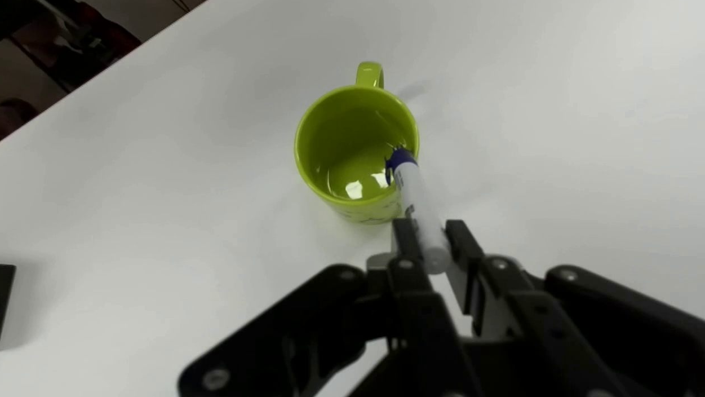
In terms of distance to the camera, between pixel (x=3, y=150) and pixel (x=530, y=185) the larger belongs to pixel (x=3, y=150).
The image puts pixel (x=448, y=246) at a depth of 0.156 m.
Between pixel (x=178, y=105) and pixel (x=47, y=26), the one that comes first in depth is pixel (x=178, y=105).
